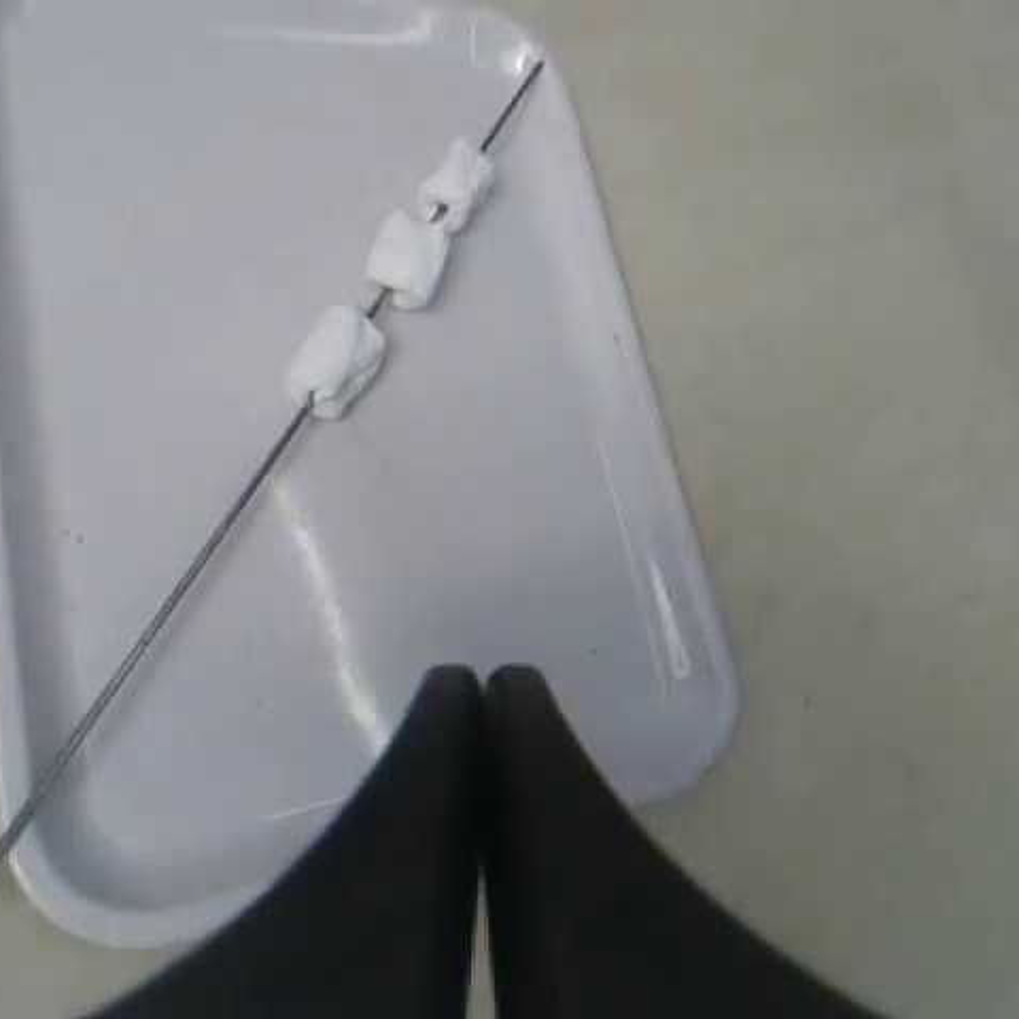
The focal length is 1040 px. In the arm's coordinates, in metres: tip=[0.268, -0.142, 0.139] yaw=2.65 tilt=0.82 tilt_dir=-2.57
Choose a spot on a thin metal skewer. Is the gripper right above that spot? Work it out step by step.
Thin metal skewer: pixel (300, 419)
Spot straight below the gripper: (182, 782)
Offset right in the image ≈ 0.022 m
Offset up in the image ≈ 0.094 m
Image right, in the arm's axes = (cos(yaw), sin(yaw)) = (cos(2.65), sin(2.65)) = (-0.882, 0.472)
Image up, in the arm's axes = (-sin(yaw), cos(yaw)) = (-0.472, -0.882)
Move = offset right × image right + offset up × image up = 0.022 × (-0.882, 0.472) + 0.094 × (-0.472, -0.882) = (-0.064, -0.073) m
Goal = tip + move = (0.268, -0.142) + (-0.064, -0.073) = (0.204, -0.215) m
Distance to move = √((-0.064)² + (-0.073)²) = 0.097 m
Lined up (within 0.02 m)? 0.097 ≥ 0.02, so no
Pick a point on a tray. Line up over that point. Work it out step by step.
Tray: pixel (173, 175)
Spot straight below the gripper: (182, 782)
Offset right in the image ≈ -0.017 m
Offset up in the image ≈ 0.161 m
Image right, in the arm's axes = (cos(yaw), sin(yaw)) = (cos(2.65), sin(2.65)) = (-0.882, 0.472)
Image up, in the arm's axes = (-sin(yaw), cos(yaw)) = (-0.472, -0.882)
Move = offset right × image right + offset up × image up = -0.017 × (-0.882, 0.472) + 0.161 × (-0.472, -0.882) = (-0.061, -0.150) m
Goal = tip + move = (0.268, -0.142) + (-0.061, -0.150) = (0.207, -0.292) m
Distance to move = √((-0.061)² + (-0.150)²) = 0.162 m
Lined up before moving (within 0.02 m)? 0.162 ≥ 0.02, so no
